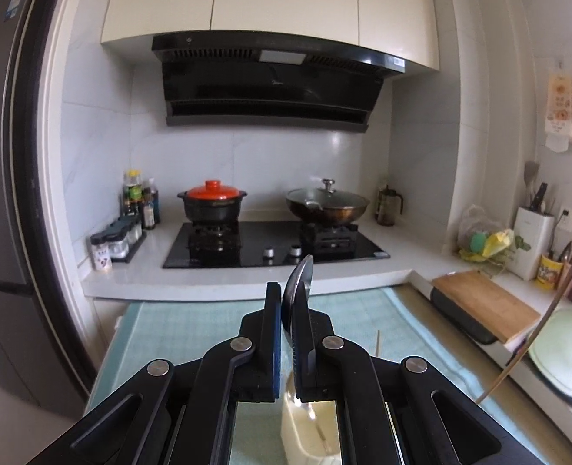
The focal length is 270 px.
### Tell me: the surface at (210, 314) or the surface at (303, 160), which is nearer the camera?
the surface at (210, 314)

### Is the surface at (164, 229) less than 20 in from the camera? Reply YES or NO.
NO

### How far would I have to move to get from the surface at (164, 229) to the surface at (210, 314) in a straight line? [inches]
approximately 23 in

### which one is more distant the surface at (445, 271) or the surface at (157, 306)
the surface at (445, 271)

### Range to the surface at (344, 168)? [inches]
approximately 51 in

### Does the surface at (460, 158) sit beyond the 80 in mark from the camera? Reply YES or NO.
NO

### How far apart are the surface at (445, 271) and the surface at (344, 168) in real space, point to point? [inches]
approximately 28 in

